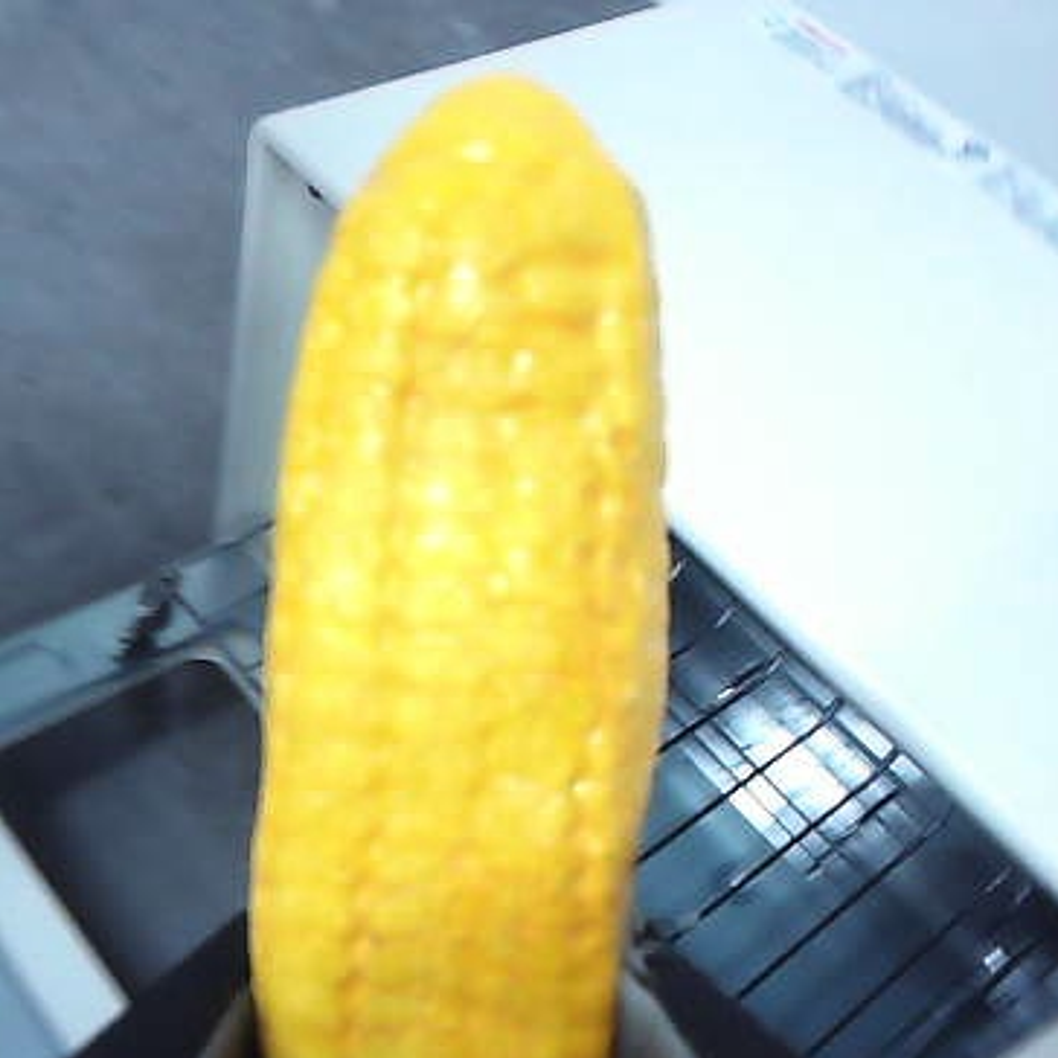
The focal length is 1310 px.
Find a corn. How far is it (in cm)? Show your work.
Position in the image: (463, 728)
Edge pixels: (262, 729), (657, 754)
Size in pixels = sqrt((657 - 262)^2 + (754 - 729)^2) = 396 px
Physical size ≈ 3.2 cm
Depth = focal length * physical size / size in pixels = 1310 * 3.2 / 396 = 10.6 cm
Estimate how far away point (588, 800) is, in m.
0.102
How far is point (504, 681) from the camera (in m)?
0.099
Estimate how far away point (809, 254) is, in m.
0.359
